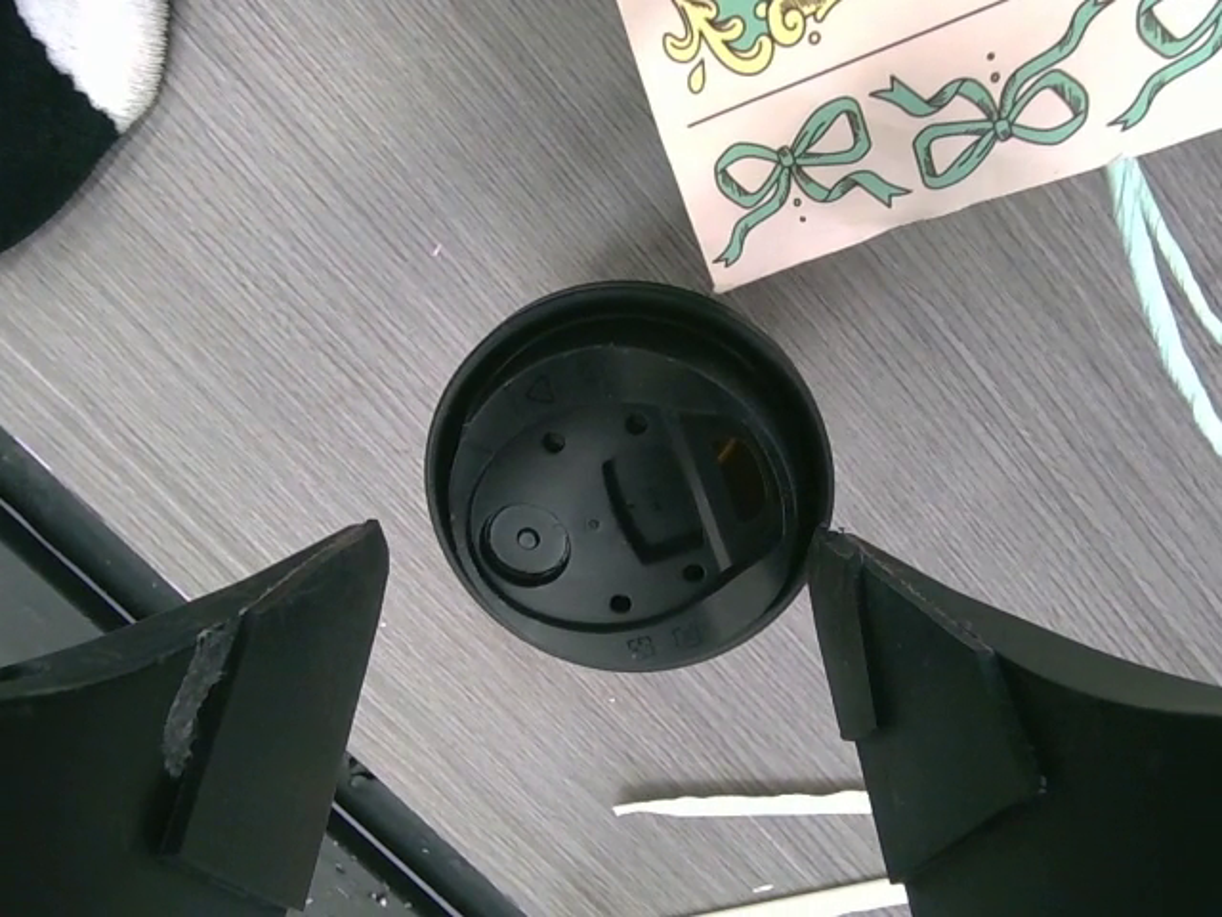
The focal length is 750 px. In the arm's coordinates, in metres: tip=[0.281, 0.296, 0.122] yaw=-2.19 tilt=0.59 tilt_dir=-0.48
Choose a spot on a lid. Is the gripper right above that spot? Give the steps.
Lid: pixel (631, 459)
Spot straight below the gripper: (604, 531)
Gap right in the picture ~ 0.006 m
Gap up in the picture ~ 0.016 m
Picture right, in the arm's axes = (cos(yaw), sin(yaw)) = (cos(-2.19), sin(-2.19)) = (-0.580, -0.814)
Picture up, in the arm's axes = (-sin(yaw), cos(yaw)) = (0.814, -0.580)
Move = gap right * picture right + gap up * picture up = 0.006 * (-0.580, -0.814) + 0.016 * (0.814, -0.580) = (0.010, -0.014) m
New position = tip + move = (0.281, 0.296) + (0.010, -0.014) = (0.291, 0.282) m
Length of the move = sqrt(0.010**2 + (-0.014)**2) = 0.017 m
Lined up (within 0.02 m)? 0.017 < 0.02, so yes
